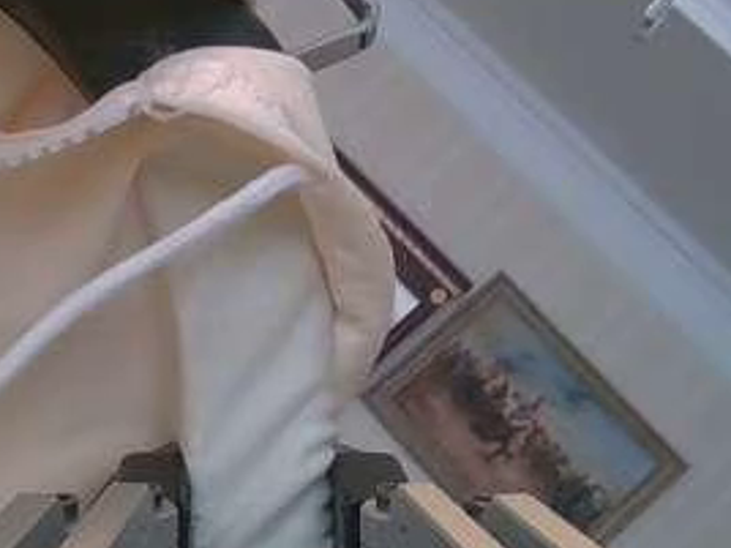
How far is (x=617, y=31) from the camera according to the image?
2.96 meters

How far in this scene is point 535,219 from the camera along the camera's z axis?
355.0 cm

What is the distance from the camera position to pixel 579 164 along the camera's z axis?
3597mm

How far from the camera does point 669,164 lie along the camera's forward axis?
129.18 inches

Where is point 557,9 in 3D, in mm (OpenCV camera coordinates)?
(535, -753, 3111)

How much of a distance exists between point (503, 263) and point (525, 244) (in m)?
0.10

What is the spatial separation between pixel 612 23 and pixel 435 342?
43.34 inches

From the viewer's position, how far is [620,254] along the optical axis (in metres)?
3.54

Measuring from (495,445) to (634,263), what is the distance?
28.95 inches

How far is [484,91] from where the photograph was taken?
3.63m

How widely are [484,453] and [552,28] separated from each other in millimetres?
1290

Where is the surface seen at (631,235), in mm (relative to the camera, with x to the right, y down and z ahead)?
(830, -126, 3558)

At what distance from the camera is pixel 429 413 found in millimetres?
3389

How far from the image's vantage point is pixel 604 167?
3574 mm
